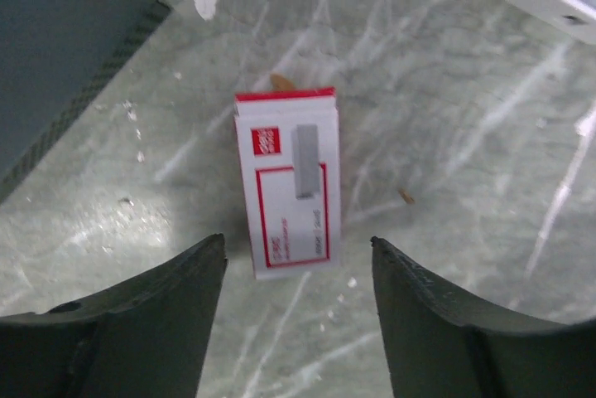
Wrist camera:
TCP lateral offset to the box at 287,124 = left: 0.3 cm
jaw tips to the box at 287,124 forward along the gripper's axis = 2.2 cm
